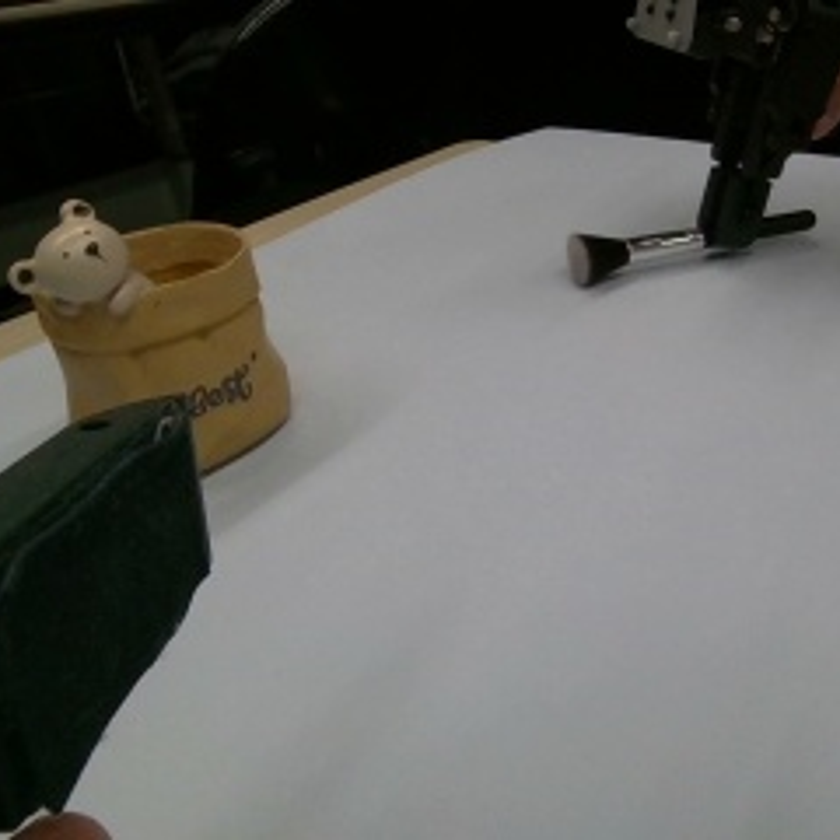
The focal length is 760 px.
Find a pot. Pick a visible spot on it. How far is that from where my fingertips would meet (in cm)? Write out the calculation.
Where the fingertips would meet: at (592, 434), depth ≈ 11.2 cm
Pot: at (176, 344), depth ≈ 26.7 cm
Ahead = object depth - fingertip depth = 26.7 - 11.2 = 15.5 cm
Right of the fingertips ≈ -13.3 cm
Down from the fingertips ≈ -2.9 cm
Straight-line distance = sqrt(ahead^2 + right^2 + down^2) = sqrt(15.5^2 + (-13.3)^2 + (-2.9)^2) = 20.6 cm
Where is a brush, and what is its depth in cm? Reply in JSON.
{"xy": [631, 250], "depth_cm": 41.7}
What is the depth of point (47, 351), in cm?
39.2
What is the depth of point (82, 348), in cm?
25.9
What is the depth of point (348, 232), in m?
0.507
